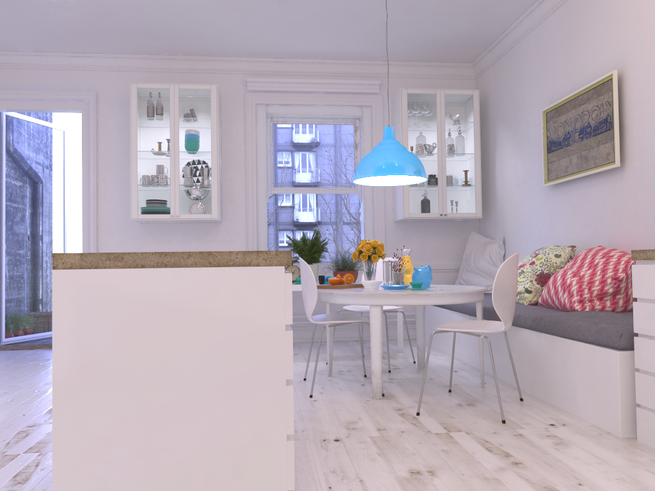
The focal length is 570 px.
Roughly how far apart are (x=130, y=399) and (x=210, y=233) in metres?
4.33

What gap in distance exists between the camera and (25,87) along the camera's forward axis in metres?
5.64

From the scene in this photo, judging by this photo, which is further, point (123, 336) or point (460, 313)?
point (460, 313)

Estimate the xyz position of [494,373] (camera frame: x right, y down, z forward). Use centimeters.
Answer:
(84, 64, 285)

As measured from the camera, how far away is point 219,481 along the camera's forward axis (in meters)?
1.58

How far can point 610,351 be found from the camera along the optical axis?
2.62 meters

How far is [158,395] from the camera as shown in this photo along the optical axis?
157 centimetres

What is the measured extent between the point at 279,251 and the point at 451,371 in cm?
218

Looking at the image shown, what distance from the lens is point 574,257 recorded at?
3.77m

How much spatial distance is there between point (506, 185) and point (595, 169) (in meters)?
1.56

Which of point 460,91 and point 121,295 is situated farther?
point 460,91

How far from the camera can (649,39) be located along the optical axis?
135 inches

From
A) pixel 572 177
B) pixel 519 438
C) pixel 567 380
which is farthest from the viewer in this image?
pixel 572 177

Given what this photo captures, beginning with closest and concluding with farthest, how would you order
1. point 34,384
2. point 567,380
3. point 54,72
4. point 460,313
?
point 567,380, point 34,384, point 460,313, point 54,72

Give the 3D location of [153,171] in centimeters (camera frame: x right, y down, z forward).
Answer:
(-165, -71, 537)

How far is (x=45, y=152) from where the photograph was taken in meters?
6.37

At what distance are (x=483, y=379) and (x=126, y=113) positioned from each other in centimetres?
431

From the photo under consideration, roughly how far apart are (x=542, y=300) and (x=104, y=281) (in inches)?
118

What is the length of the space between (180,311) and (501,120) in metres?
4.69

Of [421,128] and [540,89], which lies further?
[421,128]

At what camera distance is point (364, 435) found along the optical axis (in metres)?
2.64

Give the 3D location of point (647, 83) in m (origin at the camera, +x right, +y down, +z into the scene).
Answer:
(1.94, -0.99, 3.45)

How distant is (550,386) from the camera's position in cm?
317
